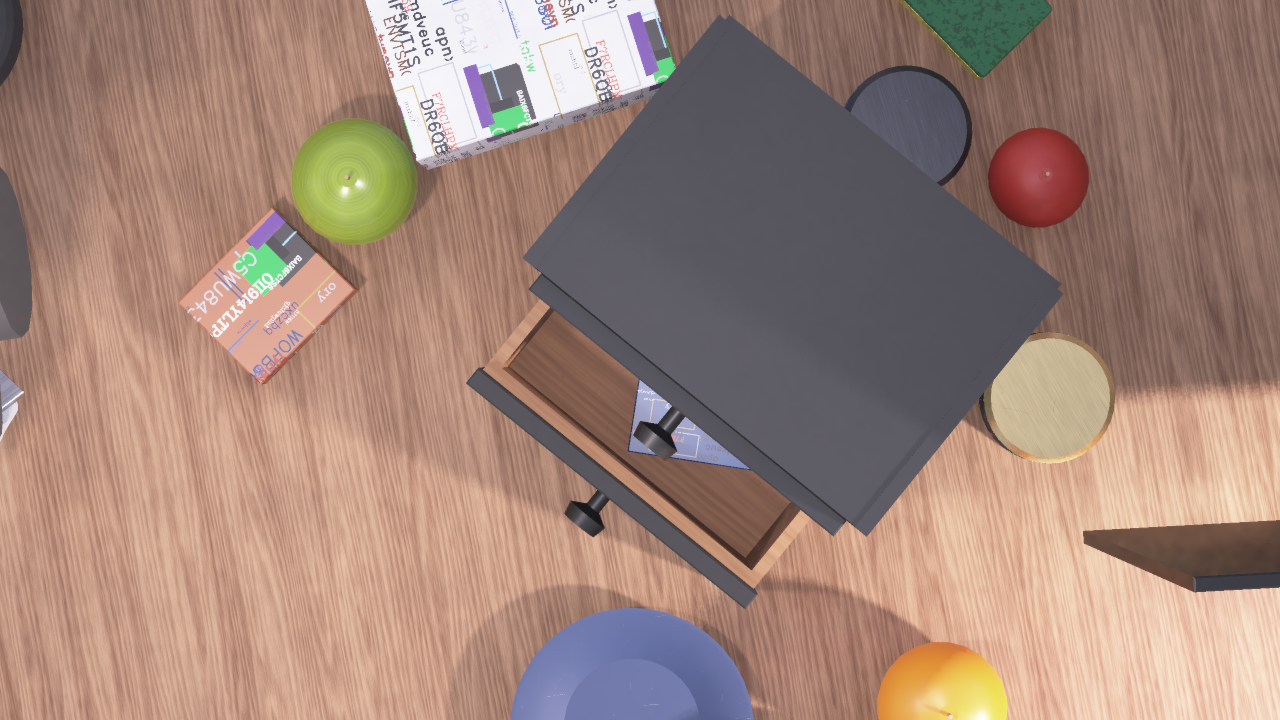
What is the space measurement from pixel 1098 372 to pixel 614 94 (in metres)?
0.36

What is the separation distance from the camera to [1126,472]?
1.79 metres

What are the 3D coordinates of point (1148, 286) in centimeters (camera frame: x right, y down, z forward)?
(33.5, -4.8, 179.2)

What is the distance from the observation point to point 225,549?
179.3cm

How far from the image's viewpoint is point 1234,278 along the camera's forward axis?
179.2 cm

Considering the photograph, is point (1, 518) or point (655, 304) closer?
point (655, 304)

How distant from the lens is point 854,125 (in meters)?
1.50

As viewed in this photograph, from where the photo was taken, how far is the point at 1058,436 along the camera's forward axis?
175.8cm

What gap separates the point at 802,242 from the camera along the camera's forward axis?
1504 millimetres

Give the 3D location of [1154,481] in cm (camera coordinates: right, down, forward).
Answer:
(33.9, 8.0, 179.3)

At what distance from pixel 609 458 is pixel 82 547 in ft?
1.22

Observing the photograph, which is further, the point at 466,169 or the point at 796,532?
the point at 466,169

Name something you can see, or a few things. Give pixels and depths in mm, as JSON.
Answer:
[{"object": "can", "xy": [1050, 399], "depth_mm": 1758}]

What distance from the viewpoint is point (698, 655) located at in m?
1.78

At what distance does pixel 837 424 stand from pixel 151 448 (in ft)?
1.70

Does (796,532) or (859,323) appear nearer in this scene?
(859,323)

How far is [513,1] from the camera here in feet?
5.58

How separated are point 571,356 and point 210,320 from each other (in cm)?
23.5
